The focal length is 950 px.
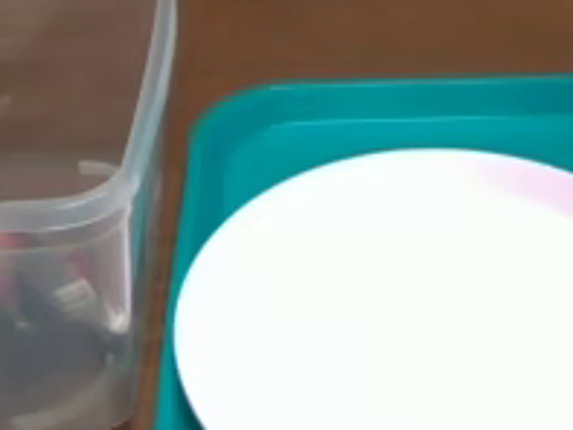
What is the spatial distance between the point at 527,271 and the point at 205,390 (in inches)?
5.19

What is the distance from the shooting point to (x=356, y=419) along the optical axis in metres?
0.301

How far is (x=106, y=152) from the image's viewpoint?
16.70 inches

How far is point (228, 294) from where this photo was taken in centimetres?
32.9

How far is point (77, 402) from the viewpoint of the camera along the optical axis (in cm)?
29.4

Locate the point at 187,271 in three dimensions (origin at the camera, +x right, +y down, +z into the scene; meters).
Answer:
(-0.033, 0.018, 0.325)

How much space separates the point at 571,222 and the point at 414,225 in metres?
0.061

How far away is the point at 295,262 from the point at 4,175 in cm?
14.6

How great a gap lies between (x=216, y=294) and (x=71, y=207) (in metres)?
0.093

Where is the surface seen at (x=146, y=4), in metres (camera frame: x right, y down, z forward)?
(-0.055, -0.084, 0.375)

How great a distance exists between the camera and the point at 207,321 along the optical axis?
0.318 metres

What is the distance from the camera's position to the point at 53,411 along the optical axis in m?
0.293

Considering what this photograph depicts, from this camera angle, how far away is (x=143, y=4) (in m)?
0.376

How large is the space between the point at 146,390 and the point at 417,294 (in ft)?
0.325

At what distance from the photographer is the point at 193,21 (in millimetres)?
541

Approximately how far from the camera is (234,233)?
345 mm

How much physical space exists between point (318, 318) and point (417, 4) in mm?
282

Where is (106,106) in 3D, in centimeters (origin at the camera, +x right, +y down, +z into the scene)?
(-7.7, -4.7, 41.2)
